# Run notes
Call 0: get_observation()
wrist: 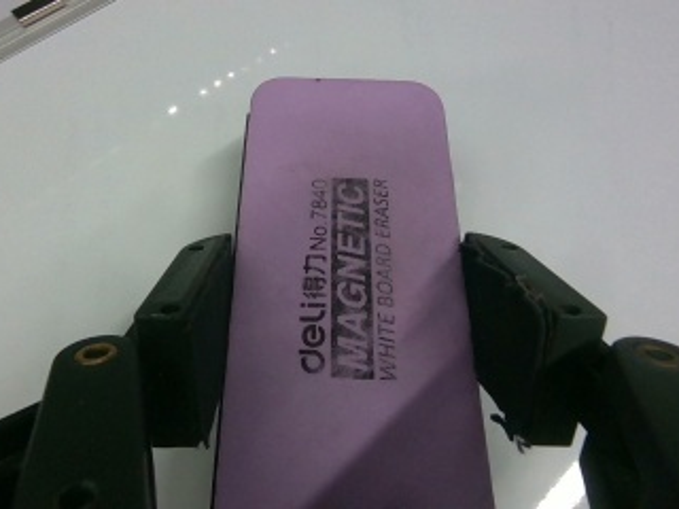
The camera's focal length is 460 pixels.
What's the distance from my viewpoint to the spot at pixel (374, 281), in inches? 3.5 inches
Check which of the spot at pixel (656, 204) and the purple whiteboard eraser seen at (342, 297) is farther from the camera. the spot at pixel (656, 204)
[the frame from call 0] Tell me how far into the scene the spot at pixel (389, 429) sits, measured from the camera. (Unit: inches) 3.1 inches
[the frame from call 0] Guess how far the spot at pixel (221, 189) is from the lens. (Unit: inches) 5.5 inches
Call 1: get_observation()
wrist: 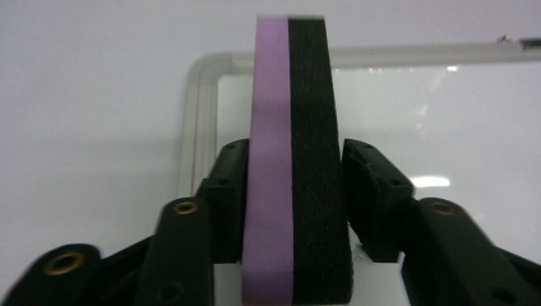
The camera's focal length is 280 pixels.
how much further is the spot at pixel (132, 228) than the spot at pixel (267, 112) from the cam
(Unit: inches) 2.0 inches
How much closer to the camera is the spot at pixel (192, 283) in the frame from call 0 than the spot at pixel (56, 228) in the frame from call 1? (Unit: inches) 2.3 inches
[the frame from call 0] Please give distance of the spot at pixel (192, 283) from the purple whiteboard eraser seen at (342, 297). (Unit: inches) 1.1 inches
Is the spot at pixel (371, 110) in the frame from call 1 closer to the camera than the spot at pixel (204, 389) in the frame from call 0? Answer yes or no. no
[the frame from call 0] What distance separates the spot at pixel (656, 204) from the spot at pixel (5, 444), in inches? 6.8 inches
